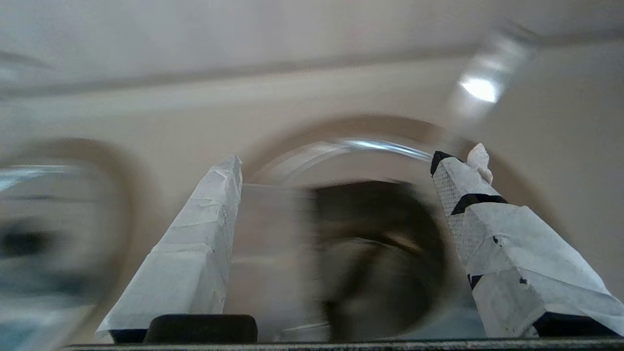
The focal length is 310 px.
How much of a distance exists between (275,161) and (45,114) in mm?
331

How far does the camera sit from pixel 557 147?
0.953 ft

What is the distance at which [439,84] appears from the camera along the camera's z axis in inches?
13.74

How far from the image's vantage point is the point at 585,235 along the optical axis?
0.808 feet

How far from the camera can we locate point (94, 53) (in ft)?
1.16

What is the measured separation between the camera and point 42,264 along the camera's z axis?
29.9 cm

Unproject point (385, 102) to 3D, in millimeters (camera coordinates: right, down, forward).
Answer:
(79, -82, 349)

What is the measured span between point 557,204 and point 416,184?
0.12 metres

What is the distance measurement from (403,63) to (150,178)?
30.7 cm

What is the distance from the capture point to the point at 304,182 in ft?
1.00

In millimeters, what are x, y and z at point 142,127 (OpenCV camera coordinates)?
(-208, -59, 380)

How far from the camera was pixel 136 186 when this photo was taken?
338 mm

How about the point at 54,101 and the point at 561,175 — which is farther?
the point at 54,101

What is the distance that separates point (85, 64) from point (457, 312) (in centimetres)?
46.0

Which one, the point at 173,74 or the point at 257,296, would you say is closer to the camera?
the point at 257,296

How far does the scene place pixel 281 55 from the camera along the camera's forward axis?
35.4 centimetres

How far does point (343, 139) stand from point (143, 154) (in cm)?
22.9

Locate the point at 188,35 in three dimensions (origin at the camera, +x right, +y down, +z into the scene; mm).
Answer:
(-134, -150, 332)

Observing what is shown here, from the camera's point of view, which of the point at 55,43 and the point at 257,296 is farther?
the point at 55,43

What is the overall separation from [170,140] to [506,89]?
376mm

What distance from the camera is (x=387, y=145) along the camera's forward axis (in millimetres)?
317
